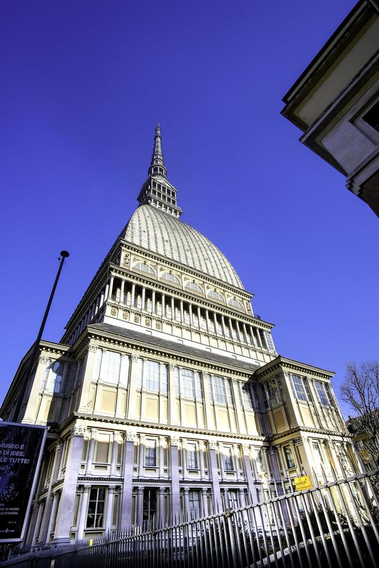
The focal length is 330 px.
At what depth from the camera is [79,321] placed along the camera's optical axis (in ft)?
166

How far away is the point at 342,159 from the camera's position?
14289mm

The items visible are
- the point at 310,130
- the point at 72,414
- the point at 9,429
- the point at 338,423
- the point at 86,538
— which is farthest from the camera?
the point at 338,423

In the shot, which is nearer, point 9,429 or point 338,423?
point 9,429

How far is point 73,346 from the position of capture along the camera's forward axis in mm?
32219

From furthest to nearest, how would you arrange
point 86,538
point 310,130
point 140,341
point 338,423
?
point 338,423, point 140,341, point 86,538, point 310,130

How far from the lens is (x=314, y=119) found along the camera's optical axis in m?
16.2

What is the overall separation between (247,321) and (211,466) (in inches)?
1009

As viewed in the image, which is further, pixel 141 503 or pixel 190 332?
pixel 190 332

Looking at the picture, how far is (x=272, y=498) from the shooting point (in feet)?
25.0

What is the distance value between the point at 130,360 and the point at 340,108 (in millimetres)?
25674

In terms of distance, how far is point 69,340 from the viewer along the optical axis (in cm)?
5153

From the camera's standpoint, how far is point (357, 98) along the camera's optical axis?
1416cm

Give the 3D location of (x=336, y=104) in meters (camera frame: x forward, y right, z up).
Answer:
(14.59, 6.49, 7.93)

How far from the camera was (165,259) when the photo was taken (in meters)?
51.4

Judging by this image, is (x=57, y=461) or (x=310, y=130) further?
(x=57, y=461)

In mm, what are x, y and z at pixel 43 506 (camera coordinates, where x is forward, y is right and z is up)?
(25953, -11464, -17527)

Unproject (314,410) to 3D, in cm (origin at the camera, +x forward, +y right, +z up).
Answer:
(3688, 1396, -1409)

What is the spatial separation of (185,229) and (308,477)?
49.8 m

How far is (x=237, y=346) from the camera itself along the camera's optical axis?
47.5 metres

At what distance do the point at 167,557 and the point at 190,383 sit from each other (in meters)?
23.8

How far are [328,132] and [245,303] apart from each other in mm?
43529

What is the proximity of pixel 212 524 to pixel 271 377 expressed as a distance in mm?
30740
